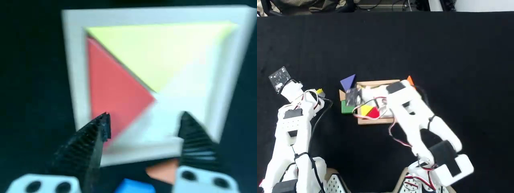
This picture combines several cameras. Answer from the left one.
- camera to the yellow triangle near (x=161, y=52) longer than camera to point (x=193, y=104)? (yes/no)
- No
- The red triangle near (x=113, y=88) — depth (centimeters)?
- It's roughly 13.3 centimeters from the lens.
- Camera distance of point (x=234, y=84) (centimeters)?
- I'd say 15.8 centimeters.
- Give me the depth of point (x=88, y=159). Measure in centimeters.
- About 8.9 centimeters.
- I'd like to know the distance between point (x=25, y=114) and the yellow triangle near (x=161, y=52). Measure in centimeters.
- Roughly 10.8 centimeters in a straight line.
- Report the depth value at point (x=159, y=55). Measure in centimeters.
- Close to 13.0 centimeters.
